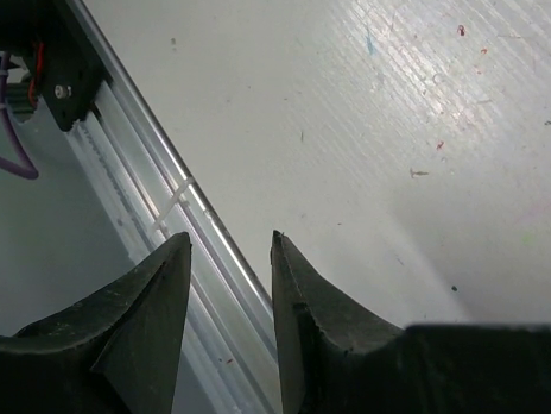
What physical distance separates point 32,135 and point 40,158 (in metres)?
0.023

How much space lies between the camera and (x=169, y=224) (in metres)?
0.300

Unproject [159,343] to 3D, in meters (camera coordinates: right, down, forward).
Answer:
(-0.026, 0.031, 0.105)

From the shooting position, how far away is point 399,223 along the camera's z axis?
0.662ft

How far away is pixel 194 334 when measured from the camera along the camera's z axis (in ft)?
1.002

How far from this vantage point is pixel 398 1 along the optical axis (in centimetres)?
18.2

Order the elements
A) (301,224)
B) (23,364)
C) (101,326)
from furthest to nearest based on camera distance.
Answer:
(301,224)
(101,326)
(23,364)

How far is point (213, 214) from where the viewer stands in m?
0.274

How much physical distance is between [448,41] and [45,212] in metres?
0.367

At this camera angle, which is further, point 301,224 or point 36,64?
point 36,64

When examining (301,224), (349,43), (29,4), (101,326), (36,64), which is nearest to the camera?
(101,326)

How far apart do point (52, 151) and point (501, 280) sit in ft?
1.135

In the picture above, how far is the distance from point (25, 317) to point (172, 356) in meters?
0.448

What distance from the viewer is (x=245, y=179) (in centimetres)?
25.2

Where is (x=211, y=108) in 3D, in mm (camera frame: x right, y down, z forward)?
(-36, -55, 258)

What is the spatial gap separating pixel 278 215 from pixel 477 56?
11.8 cm

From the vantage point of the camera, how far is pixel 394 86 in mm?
191

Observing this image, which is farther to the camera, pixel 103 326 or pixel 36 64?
pixel 36 64

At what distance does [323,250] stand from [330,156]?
0.046 meters

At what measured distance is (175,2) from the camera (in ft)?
0.851

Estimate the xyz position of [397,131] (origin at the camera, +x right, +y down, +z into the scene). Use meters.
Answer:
(0.050, -0.031, 0.194)

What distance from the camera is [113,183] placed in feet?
1.081

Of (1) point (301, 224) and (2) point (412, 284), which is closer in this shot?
(2) point (412, 284)
